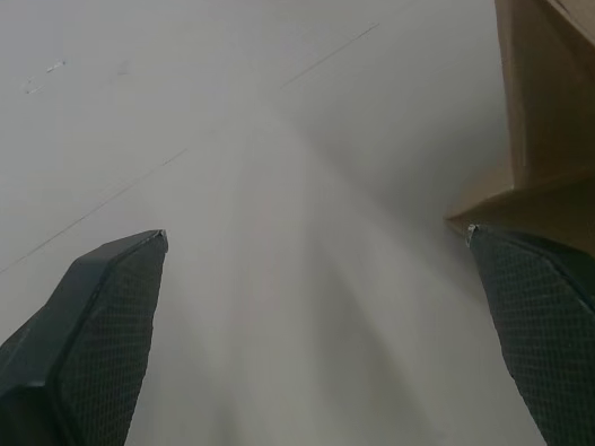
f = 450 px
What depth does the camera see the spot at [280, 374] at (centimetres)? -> roughly 13.8 cm
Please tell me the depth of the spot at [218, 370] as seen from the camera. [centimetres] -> roughly 14.1 cm
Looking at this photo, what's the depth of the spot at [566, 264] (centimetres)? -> roughly 7.2 cm
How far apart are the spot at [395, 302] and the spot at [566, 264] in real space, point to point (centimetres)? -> roughly 7.6 cm
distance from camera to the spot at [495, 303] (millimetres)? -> roughly 92 mm
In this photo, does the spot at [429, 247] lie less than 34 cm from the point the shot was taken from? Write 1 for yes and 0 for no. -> 1
